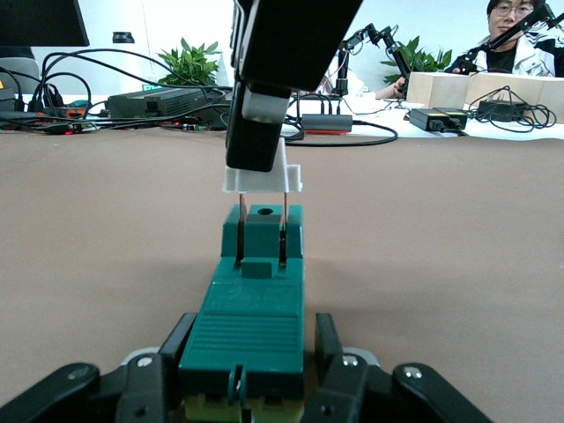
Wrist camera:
The real-world distance between the spot at (408, 137) and the spot at (104, 233) is approximately 0.50 metres.
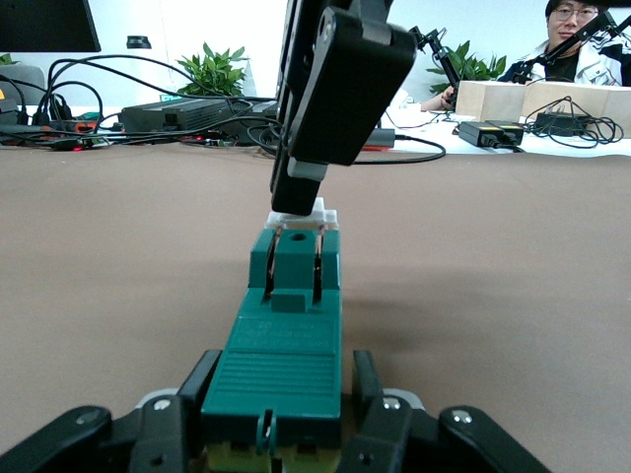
The real-world distance between the spot at (273, 457) and the spot at (256, 198) is approximately 0.30 metres.
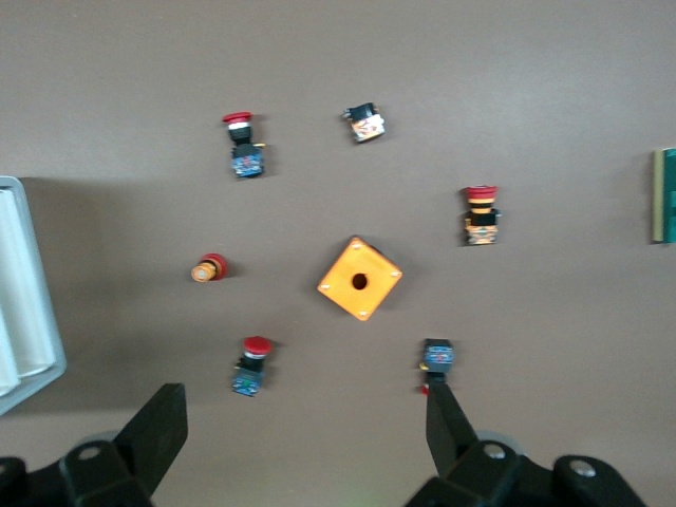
The real-world distance between the spot at (16, 121) and the spot at (206, 183) is approximately 0.26 metres.
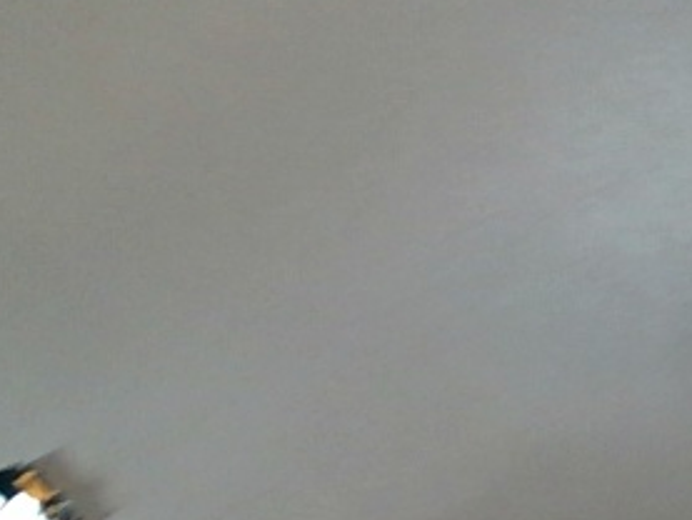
The real-world distance between the spot at (655, 258) and the spot at (11, 21) is approximately 0.34 metres.
